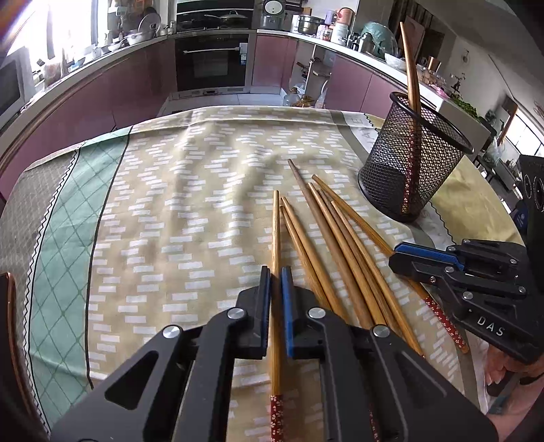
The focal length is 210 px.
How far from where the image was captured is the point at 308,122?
0.824 feet

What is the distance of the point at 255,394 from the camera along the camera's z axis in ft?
0.277

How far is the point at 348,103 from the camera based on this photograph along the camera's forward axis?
100.2cm

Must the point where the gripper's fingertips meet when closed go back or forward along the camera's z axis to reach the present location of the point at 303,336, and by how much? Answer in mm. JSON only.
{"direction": "back", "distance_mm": 59}

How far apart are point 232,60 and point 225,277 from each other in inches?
91.19

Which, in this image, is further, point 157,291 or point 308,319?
point 157,291

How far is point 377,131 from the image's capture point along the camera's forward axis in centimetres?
27.3

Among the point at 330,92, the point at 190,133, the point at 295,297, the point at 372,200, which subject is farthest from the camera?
the point at 330,92

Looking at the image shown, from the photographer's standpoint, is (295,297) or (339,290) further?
(339,290)

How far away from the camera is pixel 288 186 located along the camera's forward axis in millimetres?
180

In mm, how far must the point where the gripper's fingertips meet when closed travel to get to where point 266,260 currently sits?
11

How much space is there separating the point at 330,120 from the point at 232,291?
0.257 meters

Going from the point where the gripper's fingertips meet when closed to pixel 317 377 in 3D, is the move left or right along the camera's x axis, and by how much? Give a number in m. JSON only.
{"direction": "right", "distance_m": 0.025}

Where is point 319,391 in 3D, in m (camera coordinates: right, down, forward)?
(0.026, 0.099, 0.088)

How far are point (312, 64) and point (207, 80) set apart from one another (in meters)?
1.147

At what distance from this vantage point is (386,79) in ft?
2.186

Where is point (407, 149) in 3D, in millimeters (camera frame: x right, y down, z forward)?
(104, -55, 133)

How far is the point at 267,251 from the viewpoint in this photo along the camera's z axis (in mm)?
140

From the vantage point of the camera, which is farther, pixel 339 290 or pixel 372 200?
pixel 372 200

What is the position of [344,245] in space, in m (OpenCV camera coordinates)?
(0.051, 0.019, 0.147)

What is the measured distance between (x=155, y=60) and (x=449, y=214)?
213.4 cm

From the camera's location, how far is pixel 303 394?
87 mm

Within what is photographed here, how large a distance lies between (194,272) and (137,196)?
9.0 cm

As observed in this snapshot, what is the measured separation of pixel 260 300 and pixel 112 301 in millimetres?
103

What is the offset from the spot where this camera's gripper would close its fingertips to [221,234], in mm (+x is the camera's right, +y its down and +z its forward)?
(-36, -25, 12)

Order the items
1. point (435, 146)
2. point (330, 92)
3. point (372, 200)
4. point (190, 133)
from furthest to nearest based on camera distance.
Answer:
point (330, 92), point (190, 133), point (372, 200), point (435, 146)

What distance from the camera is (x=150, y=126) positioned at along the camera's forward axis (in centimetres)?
20.4
